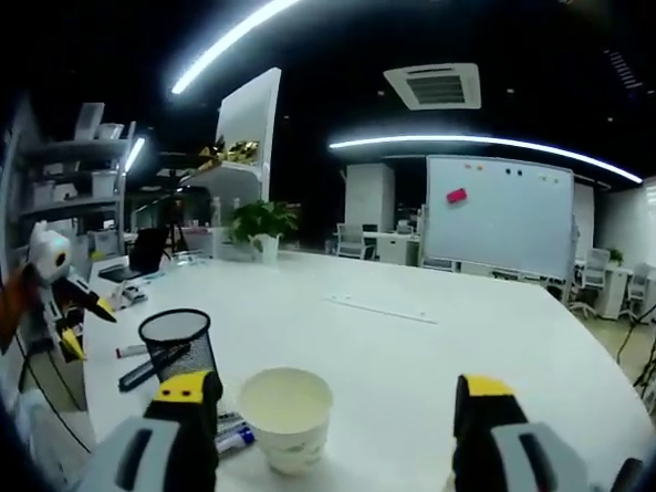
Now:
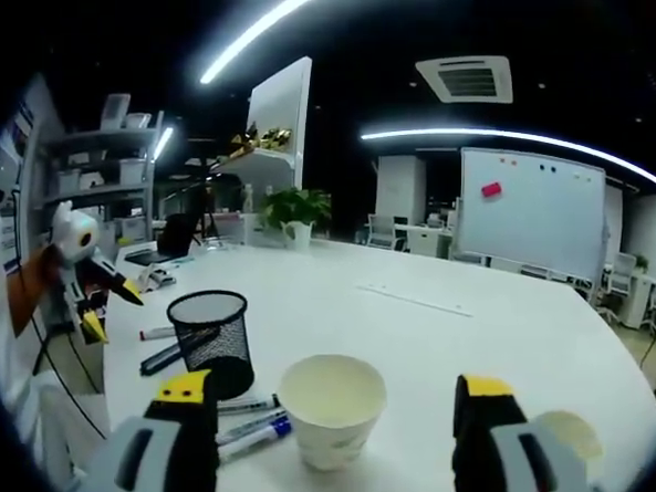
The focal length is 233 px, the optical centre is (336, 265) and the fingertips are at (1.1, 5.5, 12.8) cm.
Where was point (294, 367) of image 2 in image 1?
[250, 381]
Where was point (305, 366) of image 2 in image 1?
[258, 380]
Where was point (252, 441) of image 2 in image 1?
[223, 449]
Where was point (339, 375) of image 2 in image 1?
[287, 386]
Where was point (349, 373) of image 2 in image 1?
[297, 384]
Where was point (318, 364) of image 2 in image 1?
[269, 377]
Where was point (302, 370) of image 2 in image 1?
[256, 384]
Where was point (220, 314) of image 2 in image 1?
[187, 332]
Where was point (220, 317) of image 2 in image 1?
[187, 335]
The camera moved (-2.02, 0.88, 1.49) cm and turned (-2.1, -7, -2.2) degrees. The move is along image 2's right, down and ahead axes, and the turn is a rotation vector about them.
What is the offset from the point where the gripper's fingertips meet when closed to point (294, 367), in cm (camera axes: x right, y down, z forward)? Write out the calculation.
Match in image 1: (250, 381)
Lens distortion: too large to triangulate
Depth by eye ≈ 15.6 cm
Right of the camera ≈ -3.1 cm
Down from the camera ≈ 7.4 cm
Offset = (right, down, depth) - fingertips = (-3.1, 7.4, 15.6) - (1.1, 5.5, 12.8) = (-4.2, 1.9, 2.8) cm
Between the fingers? no
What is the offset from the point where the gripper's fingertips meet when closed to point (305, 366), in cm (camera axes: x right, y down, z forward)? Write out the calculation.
Match in image 1: (258, 380)
Lens distortion: too large to triangulate
Depth by eye ≈ 16.0 cm
Right of the camera ≈ -2.3 cm
Down from the camera ≈ 7.5 cm
Offset = (right, down, depth) - fingertips = (-2.3, 7.5, 16.0) - (1.1, 5.5, 12.8) = (-3.4, 2.0, 3.2) cm
Between the fingers? no
